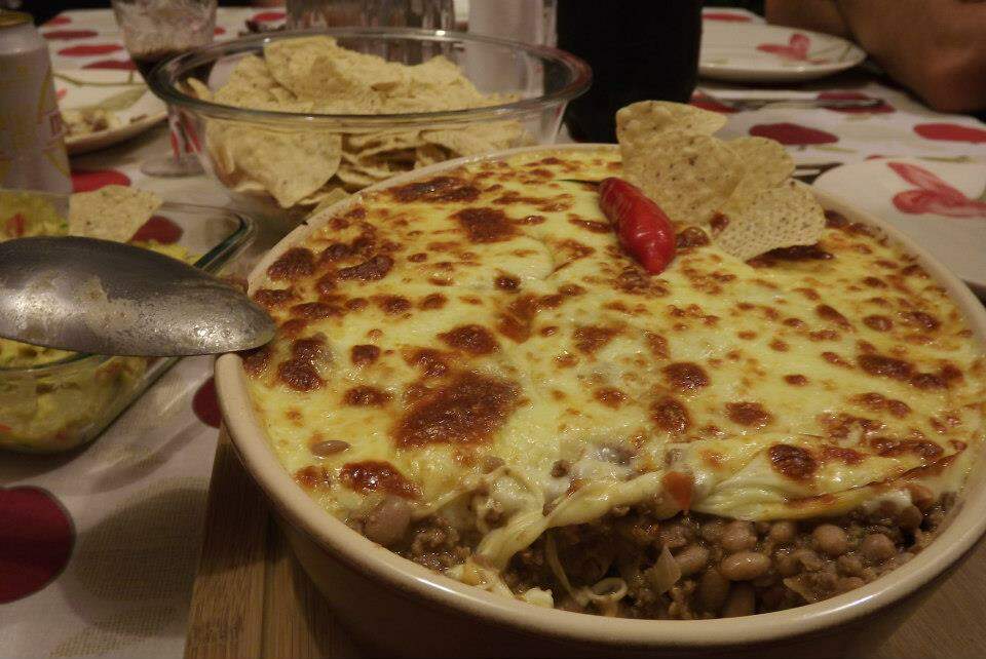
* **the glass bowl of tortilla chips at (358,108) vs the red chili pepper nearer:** The red chili pepper.
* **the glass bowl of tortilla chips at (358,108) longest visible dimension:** 24.4cm.
